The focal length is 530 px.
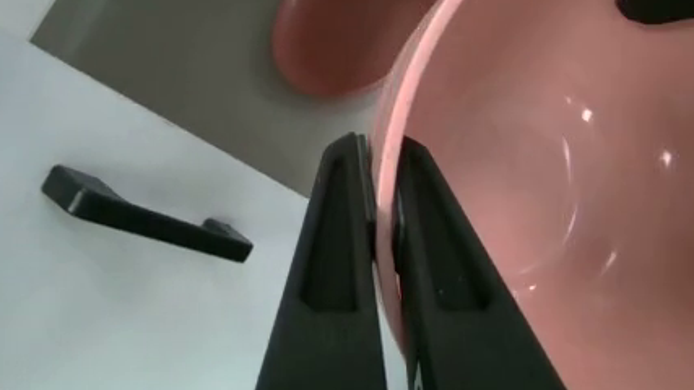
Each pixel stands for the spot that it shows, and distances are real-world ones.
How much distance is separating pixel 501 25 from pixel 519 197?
0.055m

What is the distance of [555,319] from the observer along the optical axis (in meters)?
0.169

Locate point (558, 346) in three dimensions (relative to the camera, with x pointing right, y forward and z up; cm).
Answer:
(6.5, 16.5, -4.7)

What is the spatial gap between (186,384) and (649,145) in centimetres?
23.7

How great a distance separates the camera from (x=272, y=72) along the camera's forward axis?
0.519 m

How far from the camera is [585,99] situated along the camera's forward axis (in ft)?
0.547

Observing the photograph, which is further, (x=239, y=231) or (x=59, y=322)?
(x=239, y=231)

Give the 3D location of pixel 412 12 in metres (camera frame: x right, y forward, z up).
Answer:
(0.057, 0.465, 0.160)

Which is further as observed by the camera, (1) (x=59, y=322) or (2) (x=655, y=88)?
(1) (x=59, y=322)

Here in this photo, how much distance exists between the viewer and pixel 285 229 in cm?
28.9

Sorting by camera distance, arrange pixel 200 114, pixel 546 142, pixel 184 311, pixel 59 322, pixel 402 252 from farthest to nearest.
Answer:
pixel 200 114 > pixel 184 311 > pixel 59 322 > pixel 546 142 > pixel 402 252

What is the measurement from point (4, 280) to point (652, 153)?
218 mm

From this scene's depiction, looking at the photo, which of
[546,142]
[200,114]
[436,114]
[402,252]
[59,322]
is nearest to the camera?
[402,252]

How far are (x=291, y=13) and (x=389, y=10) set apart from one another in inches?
4.09

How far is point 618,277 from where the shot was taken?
17.6cm

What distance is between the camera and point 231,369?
0.301 m

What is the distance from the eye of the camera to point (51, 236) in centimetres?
18.4

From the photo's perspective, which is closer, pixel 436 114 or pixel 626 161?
pixel 436 114

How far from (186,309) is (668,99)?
21.3 centimetres

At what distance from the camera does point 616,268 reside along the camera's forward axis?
176 mm

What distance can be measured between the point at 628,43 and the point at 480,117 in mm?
49

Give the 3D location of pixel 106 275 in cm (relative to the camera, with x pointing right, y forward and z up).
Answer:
(-9.5, 20.9, -3.2)

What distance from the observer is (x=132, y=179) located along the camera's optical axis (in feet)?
0.652
